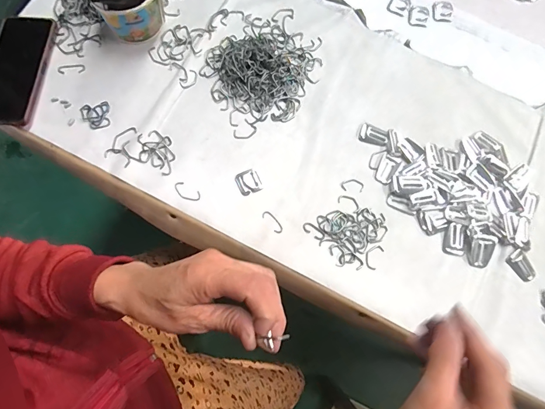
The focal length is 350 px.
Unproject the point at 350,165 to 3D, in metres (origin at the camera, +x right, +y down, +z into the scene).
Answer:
(0.106, -0.057, 0.494)

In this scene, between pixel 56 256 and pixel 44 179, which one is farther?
pixel 44 179

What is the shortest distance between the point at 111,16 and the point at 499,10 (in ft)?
1.924

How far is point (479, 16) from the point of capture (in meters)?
0.560

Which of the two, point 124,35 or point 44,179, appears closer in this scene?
point 124,35

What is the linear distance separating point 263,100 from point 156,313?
33.8 centimetres

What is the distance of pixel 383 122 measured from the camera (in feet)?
1.664

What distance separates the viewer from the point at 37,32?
1.599 feet

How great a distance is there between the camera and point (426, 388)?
26.6 cm

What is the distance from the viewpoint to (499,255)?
48.9 centimetres

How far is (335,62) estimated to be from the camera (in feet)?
1.714

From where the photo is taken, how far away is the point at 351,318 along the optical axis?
0.475 meters

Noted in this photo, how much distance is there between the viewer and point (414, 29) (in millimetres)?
550

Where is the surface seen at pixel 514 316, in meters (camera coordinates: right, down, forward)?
(0.303, 0.139, 0.478)

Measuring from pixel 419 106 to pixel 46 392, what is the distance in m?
0.542

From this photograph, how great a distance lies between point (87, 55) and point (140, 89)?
98mm

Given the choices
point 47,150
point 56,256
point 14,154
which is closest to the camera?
point 56,256

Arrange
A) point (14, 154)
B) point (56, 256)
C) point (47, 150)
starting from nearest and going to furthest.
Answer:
point (56, 256) → point (47, 150) → point (14, 154)

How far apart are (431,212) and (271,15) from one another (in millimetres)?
370

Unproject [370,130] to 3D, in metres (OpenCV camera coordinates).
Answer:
(0.136, -0.107, 0.502)

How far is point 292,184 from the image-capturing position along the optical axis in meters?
0.479

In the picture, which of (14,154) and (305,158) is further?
(14,154)

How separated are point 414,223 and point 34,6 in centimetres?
63.2
